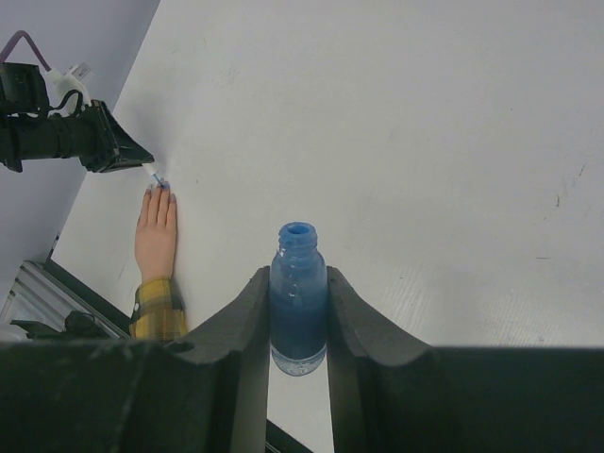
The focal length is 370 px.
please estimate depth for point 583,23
Seen from the camera, point 583,23 lies at a depth of 441 mm.
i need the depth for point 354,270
Relative to the camera, point 354,270 sits at a depth of 504 mm.
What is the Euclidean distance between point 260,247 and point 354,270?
Point 260,247 and point 354,270 sit about 152 mm from each other.
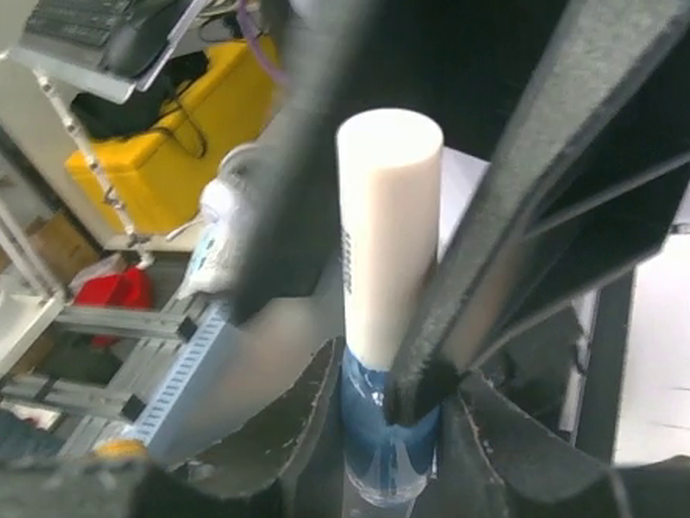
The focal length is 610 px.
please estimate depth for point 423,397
Seen from the camera, point 423,397 lies at a depth of 107 mm.
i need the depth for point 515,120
Relative to the camera, point 515,120 sits at a depth of 95 mm.
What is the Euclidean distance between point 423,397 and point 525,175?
Point 423,397 and point 525,175 sit about 43 mm from each other.
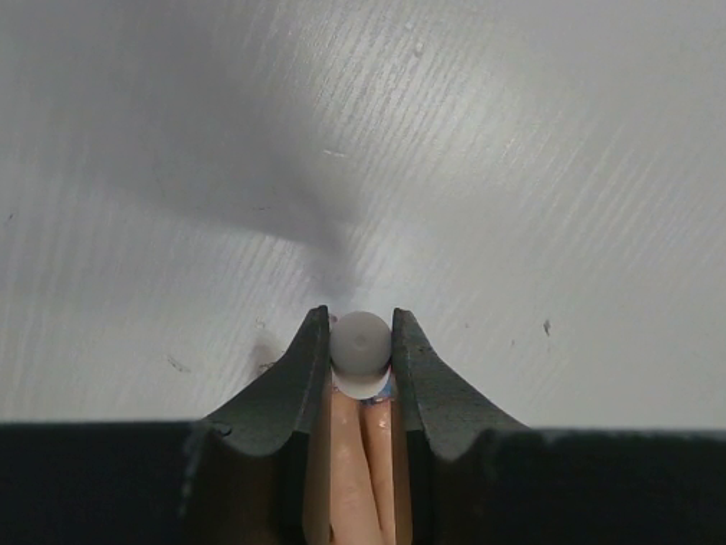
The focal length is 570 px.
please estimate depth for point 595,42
Seen from the camera, point 595,42 lies at a depth of 152 mm.
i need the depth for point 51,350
Relative to the camera, point 51,350 sits at a depth of 170 mm.
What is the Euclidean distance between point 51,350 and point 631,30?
Point 51,350 and point 631,30 sit about 192 mm from each other.
